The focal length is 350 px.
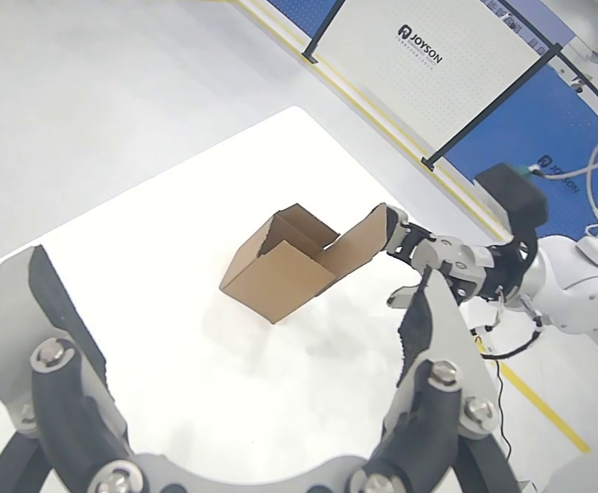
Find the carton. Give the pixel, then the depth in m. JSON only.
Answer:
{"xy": [281, 273], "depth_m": 0.375}

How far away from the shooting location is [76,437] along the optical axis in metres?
0.061

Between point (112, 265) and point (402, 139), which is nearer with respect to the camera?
point (112, 265)

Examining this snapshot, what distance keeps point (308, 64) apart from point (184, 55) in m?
1.401

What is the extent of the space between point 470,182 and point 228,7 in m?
2.487

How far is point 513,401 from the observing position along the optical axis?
1.887m

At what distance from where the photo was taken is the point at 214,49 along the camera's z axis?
2.200m

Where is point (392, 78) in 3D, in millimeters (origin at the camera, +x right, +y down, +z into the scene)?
(767, -1389, 3001)

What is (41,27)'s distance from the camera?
54.01 inches

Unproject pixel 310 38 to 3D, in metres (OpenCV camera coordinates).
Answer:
(0.099, -1.815, 3.089)

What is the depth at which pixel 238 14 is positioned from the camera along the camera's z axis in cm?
283.6

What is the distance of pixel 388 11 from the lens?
2772 mm

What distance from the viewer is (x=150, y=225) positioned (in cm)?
39.2

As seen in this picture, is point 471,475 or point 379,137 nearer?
point 471,475

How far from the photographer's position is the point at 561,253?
1.350 ft

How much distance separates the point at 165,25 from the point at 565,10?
462.6 cm

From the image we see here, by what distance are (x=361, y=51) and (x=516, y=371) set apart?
8.526ft

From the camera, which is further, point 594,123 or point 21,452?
point 594,123
